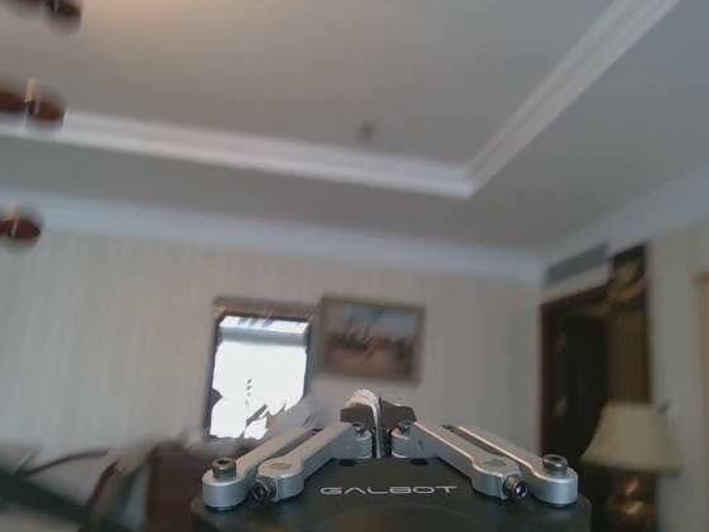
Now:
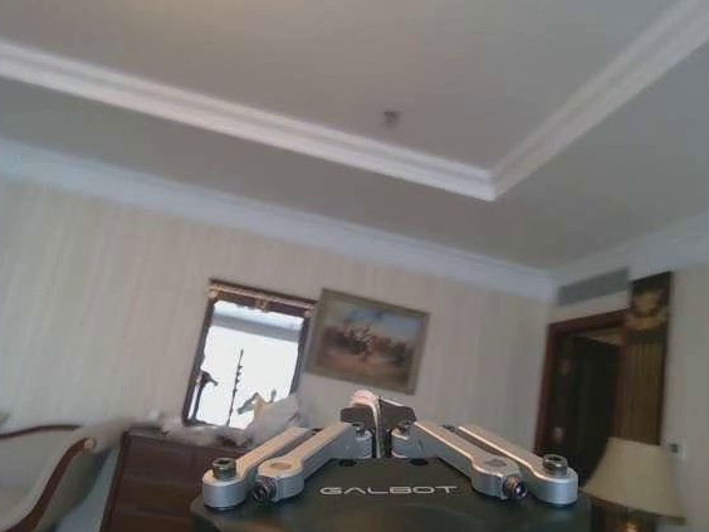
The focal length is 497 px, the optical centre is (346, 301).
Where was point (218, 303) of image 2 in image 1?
[224, 320]
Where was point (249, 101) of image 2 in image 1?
[233, 130]
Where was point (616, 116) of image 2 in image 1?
[571, 110]
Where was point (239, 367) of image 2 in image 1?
[249, 380]
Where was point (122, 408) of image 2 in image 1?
[145, 430]
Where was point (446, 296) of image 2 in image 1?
[440, 289]
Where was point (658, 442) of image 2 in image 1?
[647, 404]
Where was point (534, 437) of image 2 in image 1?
[537, 411]
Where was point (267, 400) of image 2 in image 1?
[278, 409]
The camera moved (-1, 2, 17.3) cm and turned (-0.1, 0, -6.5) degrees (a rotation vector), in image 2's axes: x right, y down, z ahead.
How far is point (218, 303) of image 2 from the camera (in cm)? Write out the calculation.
Same point in image 1: (224, 320)
Lens distortion: small
With the camera's turn undone = (224, 320) rotated by (0.1, 0, 6.5) degrees = (223, 305)
Parallax in x = 223 - 218 = 5 px, too small to triangulate
Depth by eye ≈ 334.3 cm
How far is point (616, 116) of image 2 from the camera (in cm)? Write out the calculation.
Same point in image 1: (571, 110)
Lens distortion: small
With the camera's turn undone = (571, 110) rotated by (0.1, 0, 6.5) degrees = (591, 136)
Parallax in x = 591 - 616 = -25 px
Pixels from centre = 591 - 346 = 245 px
Depth = (focal length * move right - pixels from centre * move ahead) / parallax = (497 * (-1) - 245 * 17.3) / (-25) = (-497 - 4238.5) / (-25) = -4735.5 / (-25) = 189.4 cm
